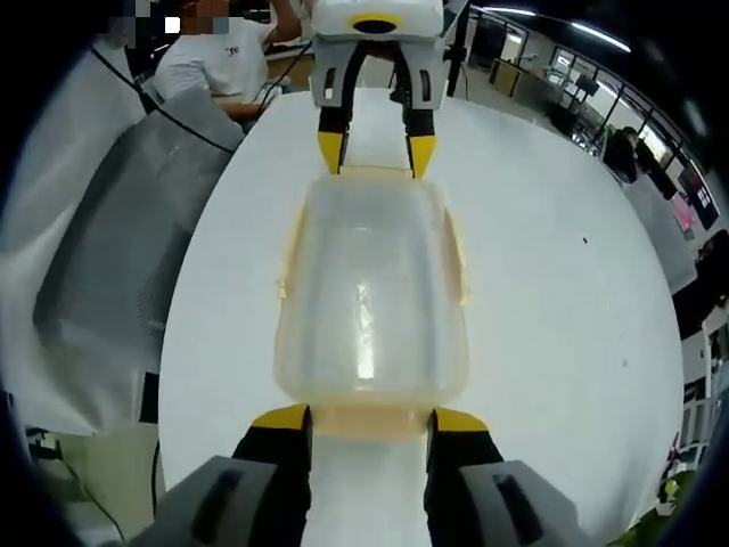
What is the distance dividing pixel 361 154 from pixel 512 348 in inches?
12.27

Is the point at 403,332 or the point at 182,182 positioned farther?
the point at 182,182

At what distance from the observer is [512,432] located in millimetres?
162

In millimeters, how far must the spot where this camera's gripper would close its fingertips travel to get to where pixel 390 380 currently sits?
33

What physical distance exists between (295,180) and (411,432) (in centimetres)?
30.0

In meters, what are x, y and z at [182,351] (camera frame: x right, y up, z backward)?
(-0.183, -0.061, -0.183)

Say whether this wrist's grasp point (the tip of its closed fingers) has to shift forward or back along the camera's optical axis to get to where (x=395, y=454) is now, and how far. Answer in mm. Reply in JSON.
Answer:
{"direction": "forward", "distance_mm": 31}

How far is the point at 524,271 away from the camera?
0.234 metres

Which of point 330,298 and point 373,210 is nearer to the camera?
point 330,298

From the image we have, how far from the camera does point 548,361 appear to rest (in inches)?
7.50

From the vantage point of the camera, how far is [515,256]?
24.2 cm

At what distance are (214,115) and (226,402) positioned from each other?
46.2 centimetres

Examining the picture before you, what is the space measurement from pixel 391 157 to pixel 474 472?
0.352 meters

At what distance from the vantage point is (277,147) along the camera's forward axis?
12.53 inches

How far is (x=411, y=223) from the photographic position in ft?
0.707

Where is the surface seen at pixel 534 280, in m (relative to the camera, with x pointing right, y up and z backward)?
(0.197, 0.011, -0.230)

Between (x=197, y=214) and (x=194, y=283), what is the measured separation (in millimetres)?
144

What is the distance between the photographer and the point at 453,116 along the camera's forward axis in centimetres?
39.9

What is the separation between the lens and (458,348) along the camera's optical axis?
0.196 metres

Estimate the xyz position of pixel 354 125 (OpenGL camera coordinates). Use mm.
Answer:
(-19, 287, -349)

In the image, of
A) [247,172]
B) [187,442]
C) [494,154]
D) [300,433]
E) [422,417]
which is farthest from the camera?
[494,154]

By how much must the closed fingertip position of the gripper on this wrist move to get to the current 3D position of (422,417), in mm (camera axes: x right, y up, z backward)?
(16, -7, 24)

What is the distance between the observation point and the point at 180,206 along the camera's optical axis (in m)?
0.257

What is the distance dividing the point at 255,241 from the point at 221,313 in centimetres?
8.7

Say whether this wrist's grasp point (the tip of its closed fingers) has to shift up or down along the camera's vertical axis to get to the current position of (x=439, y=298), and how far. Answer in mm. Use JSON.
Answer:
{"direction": "up", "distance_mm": 48}

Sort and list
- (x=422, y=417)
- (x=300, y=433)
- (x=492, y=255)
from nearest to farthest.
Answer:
1. (x=300, y=433)
2. (x=422, y=417)
3. (x=492, y=255)

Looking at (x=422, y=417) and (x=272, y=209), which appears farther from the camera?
(x=272, y=209)
